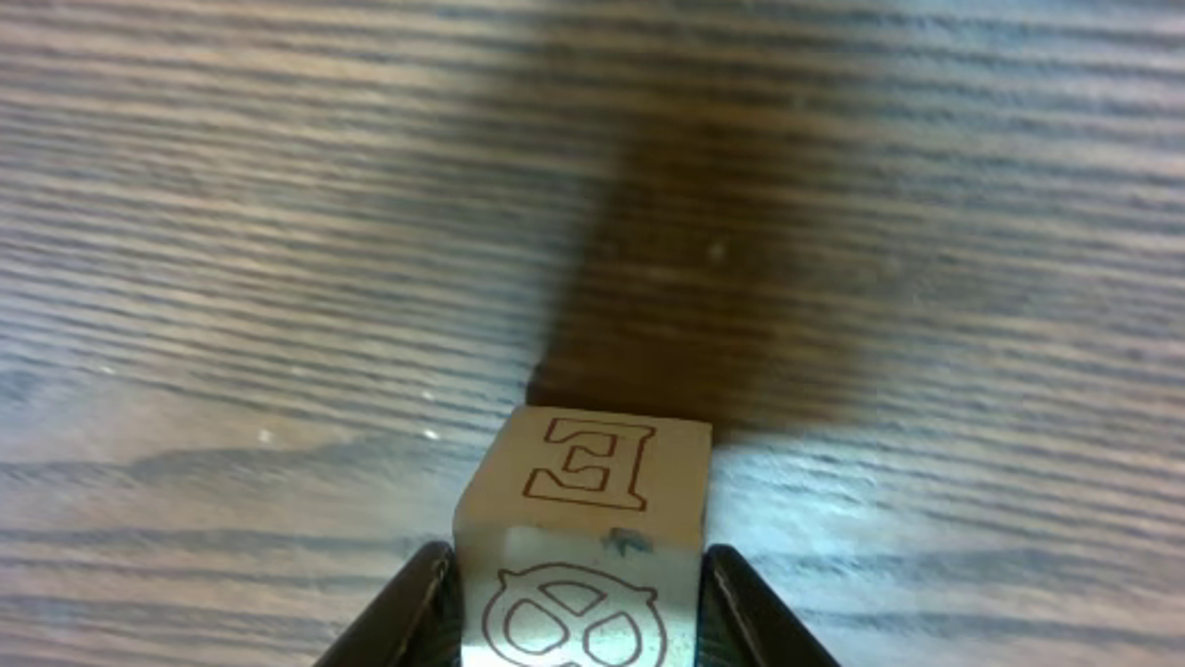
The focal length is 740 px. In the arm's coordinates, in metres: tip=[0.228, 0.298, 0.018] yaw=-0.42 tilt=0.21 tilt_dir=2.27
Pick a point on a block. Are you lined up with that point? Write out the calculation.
Block: at (581, 508)
Spot straight below the gripper: (576, 586)
Error right in the image ≈ 0.001 m
Error up in the image ≈ 0.012 m
Image right, in the arm's axes = (cos(yaw), sin(yaw)) = (cos(-0.42), sin(-0.42)) = (0.913, -0.408)
Image up, in the arm's axes = (-sin(yaw), cos(yaw)) = (0.408, 0.913)
Move = error right × image right + error up × image up = 0.001 × (0.913, -0.408) + 0.012 × (0.408, 0.913) = (0.006, 0.011) m
New position = tip + move = (0.228, 0.298) + (0.006, 0.011) = (0.234, 0.309) m
Length of the move = √(0.006² + 0.011²) = 0.013 m
Lined up (within 0.02 m)? 0.013 < 0.02, so yes
